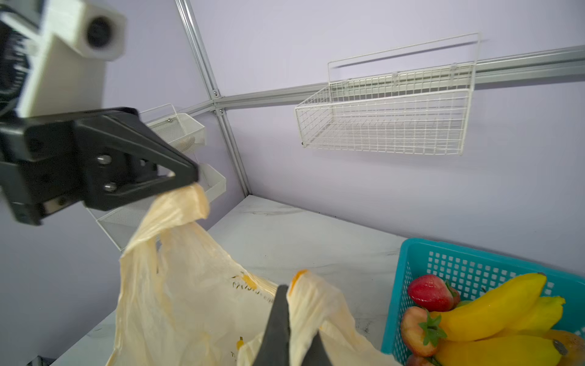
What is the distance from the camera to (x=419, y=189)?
504 mm

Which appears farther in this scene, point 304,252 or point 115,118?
point 304,252

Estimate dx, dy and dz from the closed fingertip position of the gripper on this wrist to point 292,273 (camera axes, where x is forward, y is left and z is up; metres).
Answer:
(0.456, -0.010, -0.192)

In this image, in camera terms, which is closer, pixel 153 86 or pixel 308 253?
pixel 308 253

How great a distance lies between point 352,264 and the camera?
20.98 inches

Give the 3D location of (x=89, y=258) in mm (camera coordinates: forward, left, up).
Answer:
(567, 554, -211)

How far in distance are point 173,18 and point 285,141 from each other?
0.504 metres

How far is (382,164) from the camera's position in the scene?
1.740 ft

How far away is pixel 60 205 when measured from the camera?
0.485 ft

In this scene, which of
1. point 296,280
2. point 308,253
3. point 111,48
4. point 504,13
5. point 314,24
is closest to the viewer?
point 296,280

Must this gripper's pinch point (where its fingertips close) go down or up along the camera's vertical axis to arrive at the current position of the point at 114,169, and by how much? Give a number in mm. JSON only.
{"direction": "up", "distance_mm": 56}

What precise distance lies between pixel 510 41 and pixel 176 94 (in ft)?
2.639

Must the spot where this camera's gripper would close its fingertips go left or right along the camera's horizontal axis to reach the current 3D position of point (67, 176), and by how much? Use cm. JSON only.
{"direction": "left", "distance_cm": 15.8}

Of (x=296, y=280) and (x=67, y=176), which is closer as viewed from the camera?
(x=296, y=280)

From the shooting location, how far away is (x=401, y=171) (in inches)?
20.13

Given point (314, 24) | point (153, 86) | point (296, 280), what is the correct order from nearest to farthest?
point (296, 280) < point (314, 24) < point (153, 86)

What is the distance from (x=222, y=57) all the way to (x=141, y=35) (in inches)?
8.82

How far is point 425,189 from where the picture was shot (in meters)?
0.495

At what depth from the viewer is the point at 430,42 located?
357 millimetres

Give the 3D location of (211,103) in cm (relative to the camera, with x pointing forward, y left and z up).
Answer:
(76.6, 28.8, 25.8)

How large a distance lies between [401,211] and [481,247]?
0.582ft

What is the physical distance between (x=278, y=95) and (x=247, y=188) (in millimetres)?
477

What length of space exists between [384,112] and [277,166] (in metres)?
0.416

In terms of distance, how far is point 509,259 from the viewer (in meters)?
0.354

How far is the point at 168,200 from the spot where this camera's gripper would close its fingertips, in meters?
0.126

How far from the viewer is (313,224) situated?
2.255 feet

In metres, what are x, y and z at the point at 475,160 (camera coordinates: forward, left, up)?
(0.412, -0.376, 0.031)
